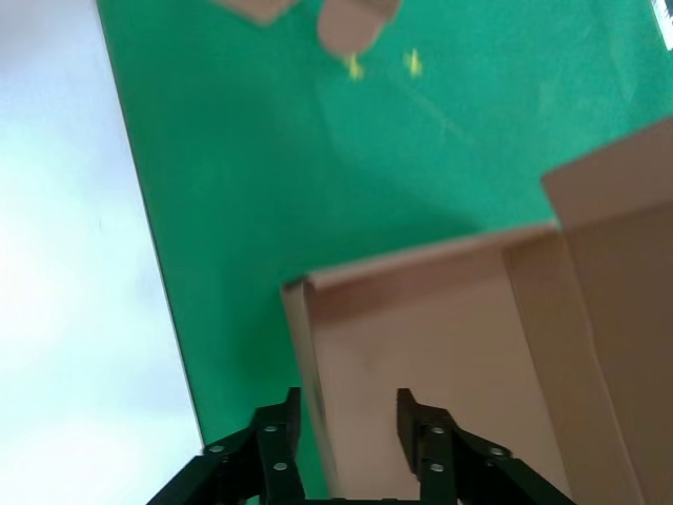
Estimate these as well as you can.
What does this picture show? A black two-fingered gripper is held over an open, empty cardboard box on a green surface, with a shiny pale area to the left.
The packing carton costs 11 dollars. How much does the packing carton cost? The packing carton costs 11 dollars.
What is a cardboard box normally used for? Storing or shipping items
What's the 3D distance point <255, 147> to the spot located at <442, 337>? Straight line: 16.7 centimetres.
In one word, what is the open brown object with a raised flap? Box
